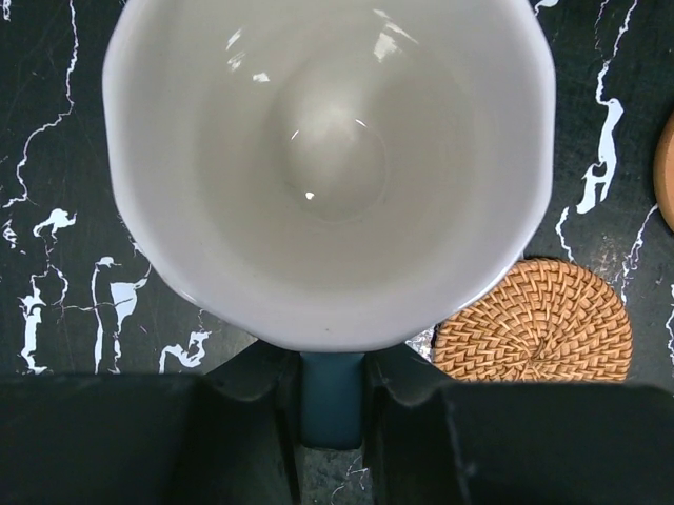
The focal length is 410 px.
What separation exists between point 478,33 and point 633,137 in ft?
0.51

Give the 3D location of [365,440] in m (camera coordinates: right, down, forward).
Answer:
(0.006, 0.042, 0.092)

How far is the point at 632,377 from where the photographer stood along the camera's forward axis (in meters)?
0.21

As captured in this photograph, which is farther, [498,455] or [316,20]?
[316,20]

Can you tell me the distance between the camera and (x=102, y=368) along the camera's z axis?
21.1 centimetres

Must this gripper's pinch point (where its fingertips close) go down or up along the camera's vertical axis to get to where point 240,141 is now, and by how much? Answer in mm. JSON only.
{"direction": "up", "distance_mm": 48}

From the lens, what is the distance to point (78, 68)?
0.18 m

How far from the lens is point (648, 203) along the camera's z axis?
19.2cm

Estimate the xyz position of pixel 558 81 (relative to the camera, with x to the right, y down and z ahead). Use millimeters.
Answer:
(99, -79, 183)

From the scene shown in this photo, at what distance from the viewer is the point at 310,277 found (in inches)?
3.78

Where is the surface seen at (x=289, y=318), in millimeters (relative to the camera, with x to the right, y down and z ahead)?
(-10, 13, 87)

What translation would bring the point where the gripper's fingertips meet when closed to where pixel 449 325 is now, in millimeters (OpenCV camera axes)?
(56, 14, 50)

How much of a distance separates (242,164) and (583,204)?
166 millimetres

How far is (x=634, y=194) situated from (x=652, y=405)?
20.0cm

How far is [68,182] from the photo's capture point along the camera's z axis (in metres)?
0.19

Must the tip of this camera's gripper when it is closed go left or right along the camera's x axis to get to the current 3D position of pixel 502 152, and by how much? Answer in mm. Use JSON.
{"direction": "right", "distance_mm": 35}

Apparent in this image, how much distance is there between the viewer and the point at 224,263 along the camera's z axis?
0.292 ft

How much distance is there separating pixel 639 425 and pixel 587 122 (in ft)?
0.64

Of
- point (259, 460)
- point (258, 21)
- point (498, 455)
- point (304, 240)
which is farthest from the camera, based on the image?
point (304, 240)

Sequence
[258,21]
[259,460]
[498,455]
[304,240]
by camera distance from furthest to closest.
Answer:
[304,240] > [258,21] > [259,460] > [498,455]

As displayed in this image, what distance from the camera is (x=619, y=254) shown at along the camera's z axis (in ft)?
0.65

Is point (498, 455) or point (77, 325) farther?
point (77, 325)

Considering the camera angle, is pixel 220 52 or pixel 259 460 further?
pixel 220 52

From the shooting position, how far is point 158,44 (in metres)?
0.08

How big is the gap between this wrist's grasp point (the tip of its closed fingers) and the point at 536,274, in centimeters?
10.7

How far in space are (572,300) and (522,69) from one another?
0.511 ft

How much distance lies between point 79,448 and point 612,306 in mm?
225
